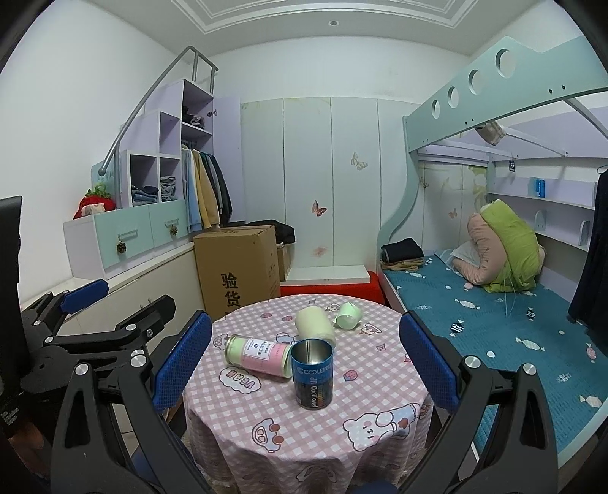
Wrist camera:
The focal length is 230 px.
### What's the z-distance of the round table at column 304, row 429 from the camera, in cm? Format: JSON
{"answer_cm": 28.1}

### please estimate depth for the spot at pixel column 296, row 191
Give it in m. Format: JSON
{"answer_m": 1.893}

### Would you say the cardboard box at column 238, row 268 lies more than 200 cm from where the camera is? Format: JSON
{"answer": false}

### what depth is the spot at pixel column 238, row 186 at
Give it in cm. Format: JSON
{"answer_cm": 185.4}

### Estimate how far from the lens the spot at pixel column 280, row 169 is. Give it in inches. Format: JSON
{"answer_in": 73.2}

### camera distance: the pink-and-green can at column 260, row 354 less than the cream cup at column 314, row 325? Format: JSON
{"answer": true}

